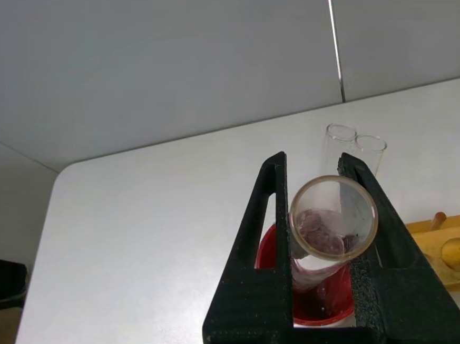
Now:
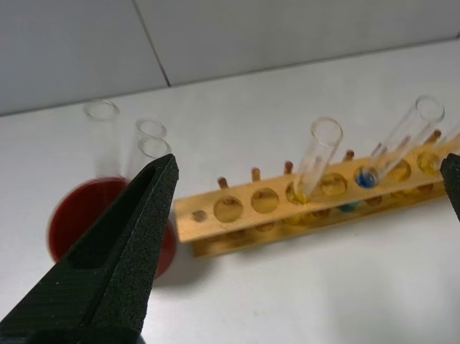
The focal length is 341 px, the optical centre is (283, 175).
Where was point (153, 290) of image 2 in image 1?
hidden
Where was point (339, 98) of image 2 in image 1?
out of view
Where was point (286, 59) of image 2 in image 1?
out of view
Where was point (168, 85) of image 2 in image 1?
[342, 101]
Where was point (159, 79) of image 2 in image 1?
[333, 96]
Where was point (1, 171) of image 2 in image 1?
[190, 190]
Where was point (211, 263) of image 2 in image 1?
hidden
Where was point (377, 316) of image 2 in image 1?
out of view
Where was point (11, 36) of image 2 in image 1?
[212, 62]
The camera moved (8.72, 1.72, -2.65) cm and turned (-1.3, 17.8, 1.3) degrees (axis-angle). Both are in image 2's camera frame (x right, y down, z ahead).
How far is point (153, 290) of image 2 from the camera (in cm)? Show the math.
Same point in image 1: hidden, so can't triangulate
Estimated depth: about 32.7 cm
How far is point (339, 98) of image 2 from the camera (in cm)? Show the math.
Same point in image 1: out of view, so can't triangulate
Estimated depth: about 42.7 cm
